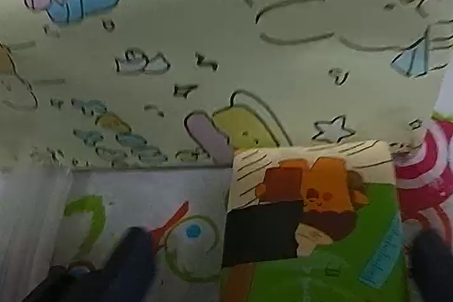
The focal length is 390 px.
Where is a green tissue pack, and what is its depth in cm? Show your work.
Pixel: (314, 266)
Edges: (222, 258), (406, 254)
Size in pixels = √((406 − 222)² + (258 − 254)²) = 184 px
True size ≈ 5.1 cm
Distance = focal length × true size ÷ size in pixels = 390 × 5.1 ÷ 184 = 10.8 cm
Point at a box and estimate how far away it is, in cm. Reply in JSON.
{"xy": [190, 48], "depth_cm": 9.9}
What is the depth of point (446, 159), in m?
0.148
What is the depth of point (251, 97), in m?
0.115
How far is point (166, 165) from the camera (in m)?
0.144
